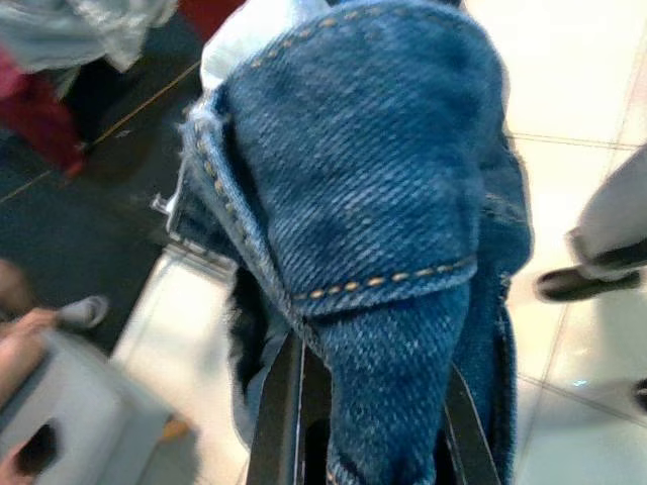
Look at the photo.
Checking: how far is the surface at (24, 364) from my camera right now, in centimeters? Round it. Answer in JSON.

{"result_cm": 86}

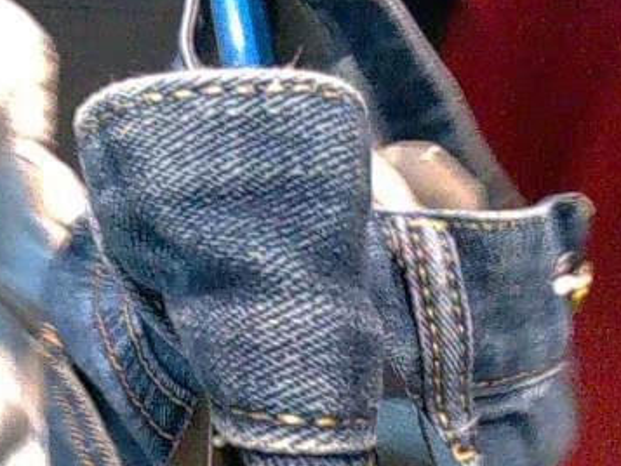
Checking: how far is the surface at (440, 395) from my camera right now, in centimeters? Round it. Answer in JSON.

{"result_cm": 12}

